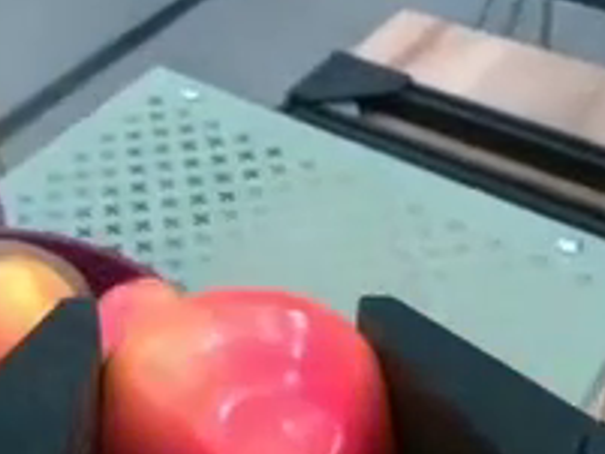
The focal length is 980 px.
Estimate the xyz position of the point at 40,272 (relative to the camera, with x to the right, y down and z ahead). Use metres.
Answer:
(-0.059, 0.010, 0.213)

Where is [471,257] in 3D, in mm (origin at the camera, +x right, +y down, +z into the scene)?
(57, 10, 356)

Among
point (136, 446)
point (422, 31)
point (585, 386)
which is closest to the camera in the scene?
point (136, 446)

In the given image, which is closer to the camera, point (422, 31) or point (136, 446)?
point (136, 446)

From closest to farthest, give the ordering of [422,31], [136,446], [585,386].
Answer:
1. [136,446]
2. [585,386]
3. [422,31]

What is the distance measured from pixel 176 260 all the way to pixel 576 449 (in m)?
0.29

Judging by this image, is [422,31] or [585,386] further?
[422,31]

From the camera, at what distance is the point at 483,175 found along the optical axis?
23.76 inches

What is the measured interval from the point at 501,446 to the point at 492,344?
10.10 inches

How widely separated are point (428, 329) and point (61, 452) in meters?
0.04

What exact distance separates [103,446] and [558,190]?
0.55 metres

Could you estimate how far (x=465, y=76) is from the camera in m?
0.70

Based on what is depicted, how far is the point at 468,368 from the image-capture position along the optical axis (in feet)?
0.30

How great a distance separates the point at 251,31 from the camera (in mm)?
2345

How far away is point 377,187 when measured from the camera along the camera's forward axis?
1.256 feet

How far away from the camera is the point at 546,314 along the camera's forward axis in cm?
33.7

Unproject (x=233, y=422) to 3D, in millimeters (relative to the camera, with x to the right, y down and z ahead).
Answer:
(-6, 16, 83)

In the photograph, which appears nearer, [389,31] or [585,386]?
[585,386]

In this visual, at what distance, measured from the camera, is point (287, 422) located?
84 mm

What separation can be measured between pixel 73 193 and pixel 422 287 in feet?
0.46

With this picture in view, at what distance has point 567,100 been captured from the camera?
2.230ft

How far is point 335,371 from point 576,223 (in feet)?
1.67

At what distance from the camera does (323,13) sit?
239.7 centimetres
